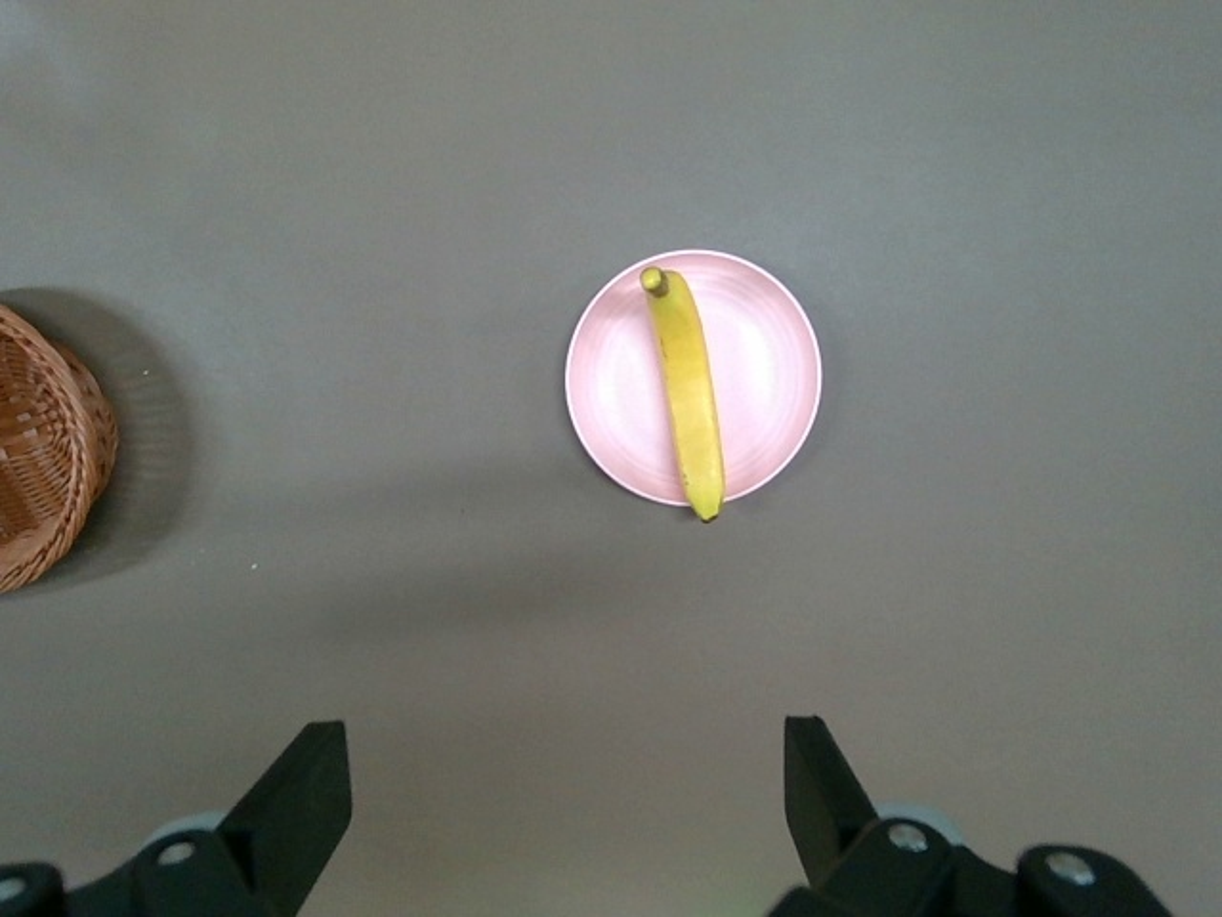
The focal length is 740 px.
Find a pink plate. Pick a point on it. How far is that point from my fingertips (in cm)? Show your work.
Where the fingertips would meet: at (567, 730), depth ≈ 16.4 cm
Pink plate: at (766, 362), depth ≈ 57.6 cm
Forward = object depth − fingertip depth = 57.6 − 16.4 = 41.2 cm
Right of the fingertips ≈ 12.8 cm
Down from the fingertips ≈ -13.7 cm
Straight-line distance = √(forward² + right² + down²) = √(41.2² + 12.8² + (-13.7)²) = 45.3 cm
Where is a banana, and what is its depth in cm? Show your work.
Location: (673, 306)
Edge pixels: (665, 272), (714, 516)
Size in the image = √((714 − 665)² + (516 − 272)²) = 249 px
Real size ≈ 18.3 cm
Distance from the camera = focal length × real size / size in the image = 740 × 18.3 / 249 = 54.4 cm
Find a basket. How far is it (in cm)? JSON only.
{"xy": [58, 419], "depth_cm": 58.6}
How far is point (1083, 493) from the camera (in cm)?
58.7
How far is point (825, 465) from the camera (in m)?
0.595
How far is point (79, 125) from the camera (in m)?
0.588
